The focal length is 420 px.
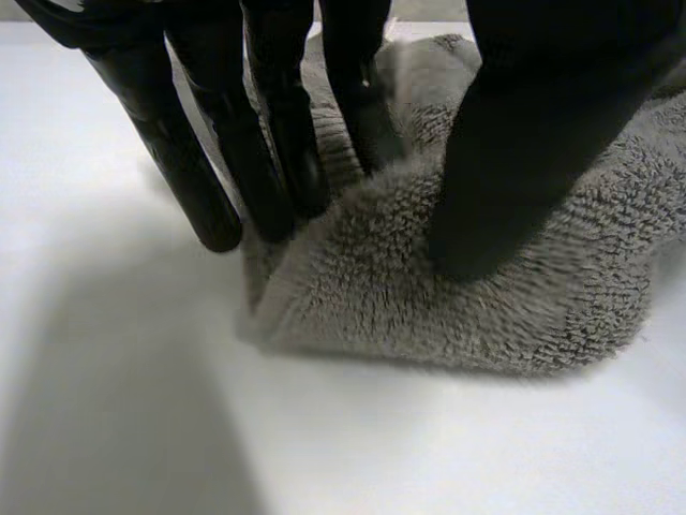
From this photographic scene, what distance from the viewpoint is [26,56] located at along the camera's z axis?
1.185 ft

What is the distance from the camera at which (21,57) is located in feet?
1.173
